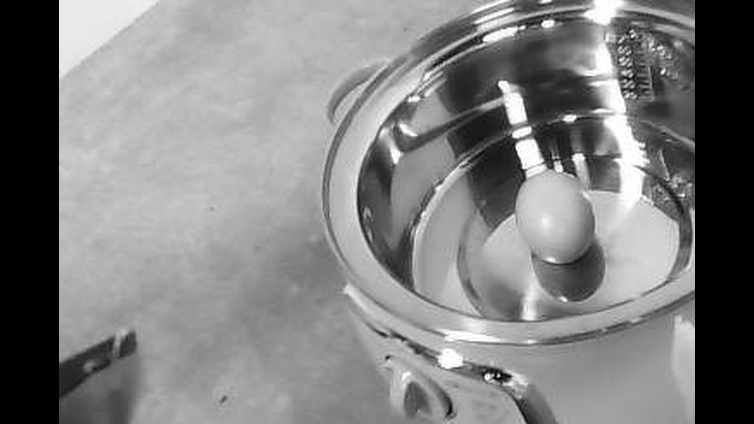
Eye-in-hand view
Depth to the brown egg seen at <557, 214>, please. 41.0 cm
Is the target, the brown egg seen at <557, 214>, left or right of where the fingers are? Right
